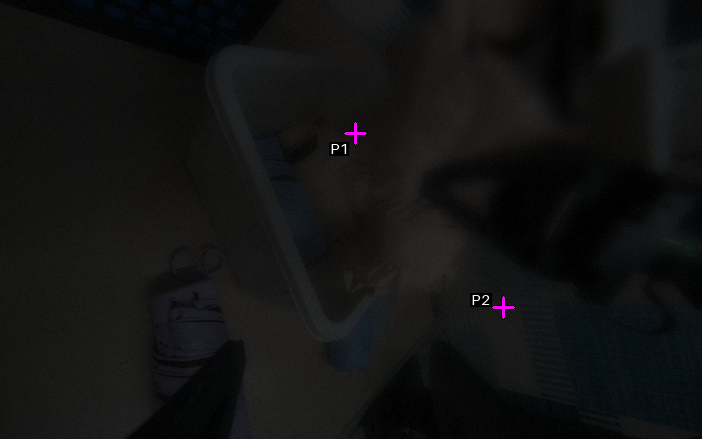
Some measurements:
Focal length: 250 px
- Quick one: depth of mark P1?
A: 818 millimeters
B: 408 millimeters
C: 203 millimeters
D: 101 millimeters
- B: 408 millimeters
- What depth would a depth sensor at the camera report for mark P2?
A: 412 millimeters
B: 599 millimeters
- B: 599 millimeters
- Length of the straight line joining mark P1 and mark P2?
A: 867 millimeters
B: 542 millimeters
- B: 542 millimeters
